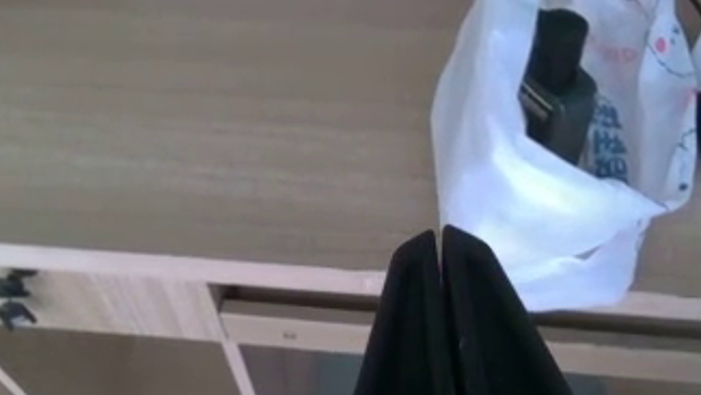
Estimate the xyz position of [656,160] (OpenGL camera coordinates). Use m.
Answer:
(0.210, 0.025, -0.485)

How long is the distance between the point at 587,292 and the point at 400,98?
232 millimetres

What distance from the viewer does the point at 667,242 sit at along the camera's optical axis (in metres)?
0.495

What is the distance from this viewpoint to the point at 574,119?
0.462 meters

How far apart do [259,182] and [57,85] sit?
21.1 cm

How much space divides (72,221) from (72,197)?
23 millimetres

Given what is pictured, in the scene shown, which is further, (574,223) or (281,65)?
(281,65)

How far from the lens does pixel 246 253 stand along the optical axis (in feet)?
1.619

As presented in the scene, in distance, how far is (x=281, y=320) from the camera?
581 mm

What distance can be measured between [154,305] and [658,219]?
1.310 ft

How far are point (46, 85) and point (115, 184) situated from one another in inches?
5.43

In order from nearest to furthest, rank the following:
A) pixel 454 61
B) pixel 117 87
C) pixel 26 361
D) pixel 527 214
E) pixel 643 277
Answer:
pixel 527 214
pixel 643 277
pixel 454 61
pixel 117 87
pixel 26 361

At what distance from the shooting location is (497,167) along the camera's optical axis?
0.389 m

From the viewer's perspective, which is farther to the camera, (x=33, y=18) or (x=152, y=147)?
(x=33, y=18)

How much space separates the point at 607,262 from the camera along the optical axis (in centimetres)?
45.1

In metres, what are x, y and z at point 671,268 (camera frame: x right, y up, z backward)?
(0.223, -0.049, -0.481)

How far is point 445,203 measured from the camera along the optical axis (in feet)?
1.435

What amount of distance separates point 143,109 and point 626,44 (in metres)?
0.399

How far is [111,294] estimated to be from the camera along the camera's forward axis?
0.571m

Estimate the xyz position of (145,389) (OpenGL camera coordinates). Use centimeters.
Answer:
(-32.0, -30.0, -108.3)

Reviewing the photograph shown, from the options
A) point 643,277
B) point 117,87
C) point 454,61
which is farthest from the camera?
point 117,87

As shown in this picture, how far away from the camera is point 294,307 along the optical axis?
58.1cm
